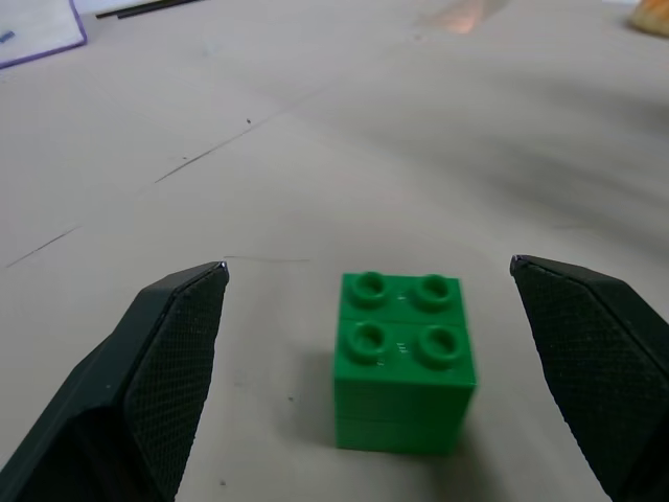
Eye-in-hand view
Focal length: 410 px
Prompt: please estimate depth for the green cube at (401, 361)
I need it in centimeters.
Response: 9.3 centimeters

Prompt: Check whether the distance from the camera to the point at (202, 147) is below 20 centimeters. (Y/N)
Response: N

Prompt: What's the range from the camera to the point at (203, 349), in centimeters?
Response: 8.4 centimeters

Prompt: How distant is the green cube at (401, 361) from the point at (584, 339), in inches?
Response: 1.4 inches

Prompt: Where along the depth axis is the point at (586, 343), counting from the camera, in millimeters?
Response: 72 millimeters

